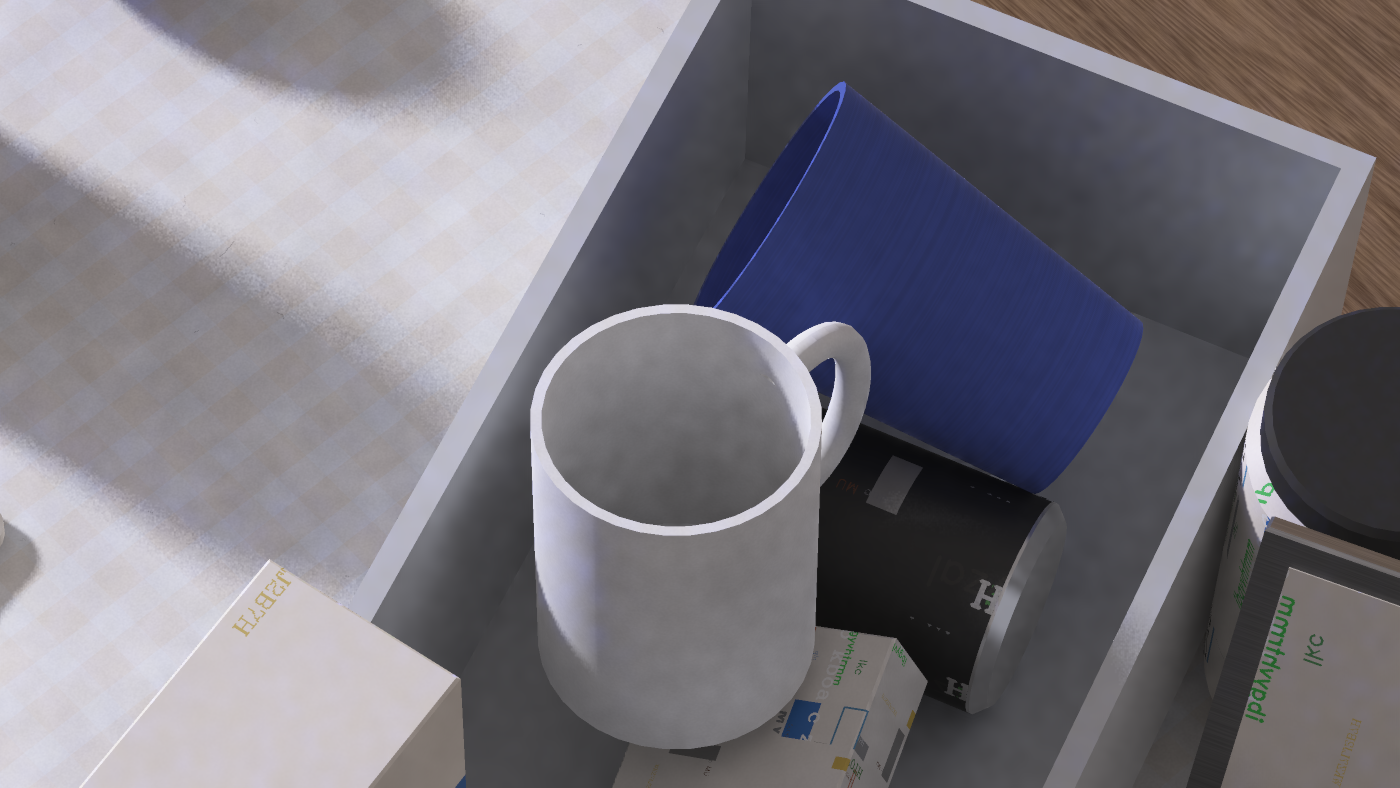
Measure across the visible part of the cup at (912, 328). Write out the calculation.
Physical size ≈ 6.7 cm
Edge pixels: (867, 400), (993, 203)
Size in pixels = √((993 - 867)² + (400 - 203)²) = 234 px
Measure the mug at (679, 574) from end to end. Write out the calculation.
Physical size ≈ 12.6 cm
Edge pixels: (659, 747), (711, 308)
Size in pixels = √((711 - 659)² + (747 - 308)²) = 442 px
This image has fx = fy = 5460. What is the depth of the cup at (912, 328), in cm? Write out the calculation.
Distance from the camera = focal length × physical size / size in pixels = 5460 × 6.7 / 234 = 156.3 cm
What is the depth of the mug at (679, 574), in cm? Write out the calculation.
Distance from the camera = focal length × physical size / size in pixels = 5460 × 12.6 / 442 = 155.6 cm
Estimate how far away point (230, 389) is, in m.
1.66
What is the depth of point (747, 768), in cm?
152.9
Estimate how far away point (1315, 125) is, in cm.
283.6
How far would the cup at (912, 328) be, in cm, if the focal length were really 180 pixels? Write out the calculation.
Distance from the camera = focal length × physical size / size in pixels = 180 × 6.7 / 234 = 5.2 cm
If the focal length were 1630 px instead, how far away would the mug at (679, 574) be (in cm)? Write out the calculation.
Distance from the camera = focal length × physical size / size in pixels = 1630 × 12.6 / 442 = 46.5 cm
